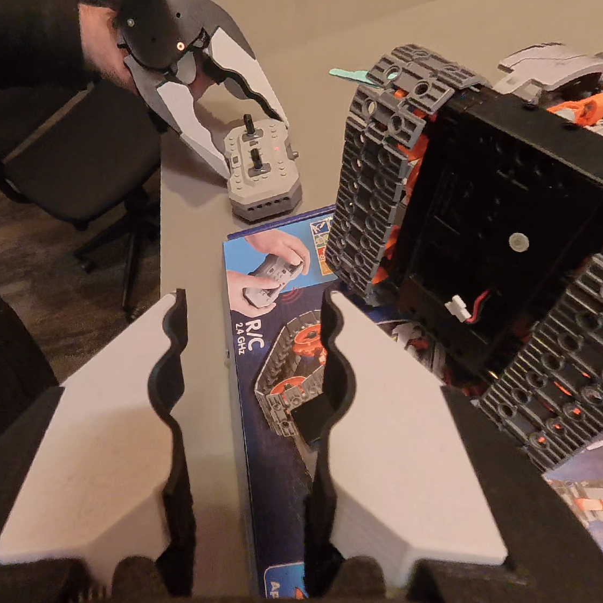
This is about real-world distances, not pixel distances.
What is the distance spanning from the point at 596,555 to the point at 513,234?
0.129 metres

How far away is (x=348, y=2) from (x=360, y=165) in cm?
77.8

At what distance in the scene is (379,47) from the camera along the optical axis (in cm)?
51.5

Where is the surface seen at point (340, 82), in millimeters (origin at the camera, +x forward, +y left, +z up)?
(495, -36, 231)

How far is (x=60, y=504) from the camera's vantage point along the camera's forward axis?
0.200ft

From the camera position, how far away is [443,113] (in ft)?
0.596

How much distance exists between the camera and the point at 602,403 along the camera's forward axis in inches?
6.18

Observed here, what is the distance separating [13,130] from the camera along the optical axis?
4.272 ft

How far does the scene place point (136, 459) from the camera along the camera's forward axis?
0.070 meters

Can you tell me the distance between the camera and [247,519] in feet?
0.886

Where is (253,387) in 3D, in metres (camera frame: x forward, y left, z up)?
(0.258, 0.031, -0.053)

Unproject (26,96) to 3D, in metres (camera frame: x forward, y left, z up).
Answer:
(1.291, 0.850, 0.619)

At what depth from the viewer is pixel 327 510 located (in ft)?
0.232

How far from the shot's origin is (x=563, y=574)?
0.061 metres

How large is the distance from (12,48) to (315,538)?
467 millimetres
